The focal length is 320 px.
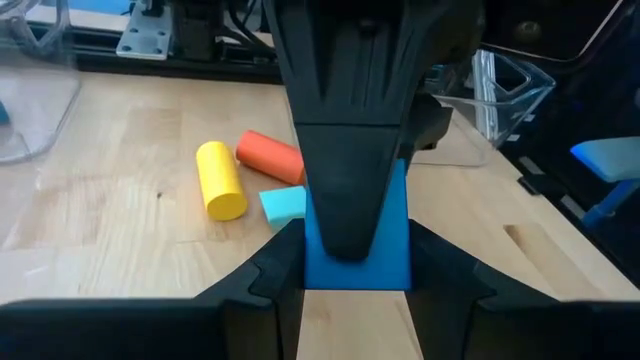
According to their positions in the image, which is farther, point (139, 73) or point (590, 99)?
point (590, 99)

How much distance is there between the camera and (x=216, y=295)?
0.202 feet

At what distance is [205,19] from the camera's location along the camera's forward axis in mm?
346

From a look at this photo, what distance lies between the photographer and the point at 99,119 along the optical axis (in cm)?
29.3

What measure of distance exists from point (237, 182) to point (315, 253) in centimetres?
16.1

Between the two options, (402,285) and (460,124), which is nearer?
(402,285)

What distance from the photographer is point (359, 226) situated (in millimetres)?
85

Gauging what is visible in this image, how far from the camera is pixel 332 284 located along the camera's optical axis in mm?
85

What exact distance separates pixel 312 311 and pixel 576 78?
2.047 ft

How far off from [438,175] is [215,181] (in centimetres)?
22.7

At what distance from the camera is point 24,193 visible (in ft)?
0.723

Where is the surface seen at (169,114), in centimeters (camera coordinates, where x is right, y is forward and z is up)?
(-15.3, 32.1, 6.8)

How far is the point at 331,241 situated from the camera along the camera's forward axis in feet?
0.281

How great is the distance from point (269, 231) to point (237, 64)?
24.0cm

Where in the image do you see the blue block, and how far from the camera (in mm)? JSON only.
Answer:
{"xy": [384, 259], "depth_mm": 87}

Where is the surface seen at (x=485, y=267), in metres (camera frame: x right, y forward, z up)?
(0.036, 0.072, -0.019)

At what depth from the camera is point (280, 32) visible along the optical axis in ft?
0.285

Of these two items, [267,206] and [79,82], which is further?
[79,82]
